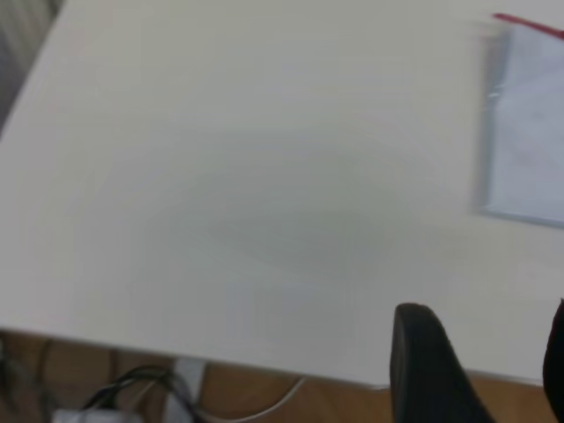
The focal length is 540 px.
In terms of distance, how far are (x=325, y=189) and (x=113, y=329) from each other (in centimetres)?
22.8

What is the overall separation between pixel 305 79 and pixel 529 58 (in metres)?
0.249

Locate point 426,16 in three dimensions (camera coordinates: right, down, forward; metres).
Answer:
(0.159, -0.231, 0.622)

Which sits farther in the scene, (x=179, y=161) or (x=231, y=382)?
(x=231, y=382)

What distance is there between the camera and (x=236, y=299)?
468 mm

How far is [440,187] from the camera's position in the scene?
53.0 cm

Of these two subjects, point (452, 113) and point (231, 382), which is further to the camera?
point (231, 382)

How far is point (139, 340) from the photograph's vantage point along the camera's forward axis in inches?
17.55

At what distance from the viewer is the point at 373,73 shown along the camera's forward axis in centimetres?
58.3

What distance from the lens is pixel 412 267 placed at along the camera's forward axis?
1.617 ft

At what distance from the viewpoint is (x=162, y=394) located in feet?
4.137

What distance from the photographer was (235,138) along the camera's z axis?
540mm

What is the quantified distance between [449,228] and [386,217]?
0.060 m

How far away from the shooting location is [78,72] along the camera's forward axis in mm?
562

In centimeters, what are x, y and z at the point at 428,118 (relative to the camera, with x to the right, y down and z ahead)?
(14.6, -10.4, 56.3)

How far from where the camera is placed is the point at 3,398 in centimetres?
127.8

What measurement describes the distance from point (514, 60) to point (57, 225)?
50.0cm

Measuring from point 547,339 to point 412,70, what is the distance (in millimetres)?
305

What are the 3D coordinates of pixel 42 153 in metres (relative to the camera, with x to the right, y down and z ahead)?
(-0.233, -0.061, 0.518)

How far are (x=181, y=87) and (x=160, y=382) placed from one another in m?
0.900
